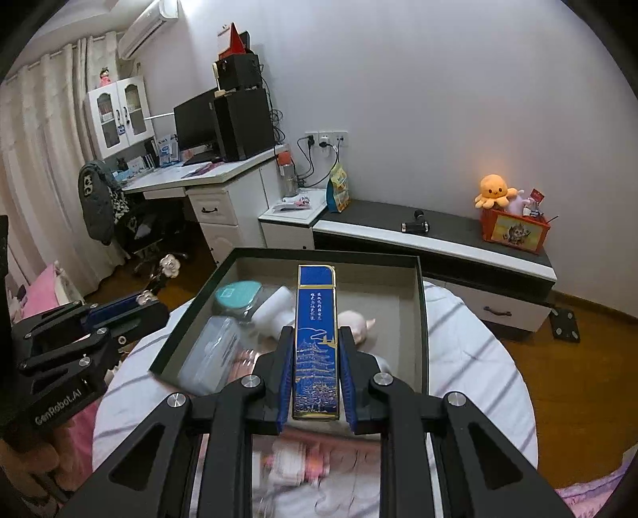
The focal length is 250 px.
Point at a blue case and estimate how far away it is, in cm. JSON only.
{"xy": [316, 343], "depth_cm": 10.8}
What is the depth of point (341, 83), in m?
0.94
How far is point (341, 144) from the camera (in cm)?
116.7
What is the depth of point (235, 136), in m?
1.02
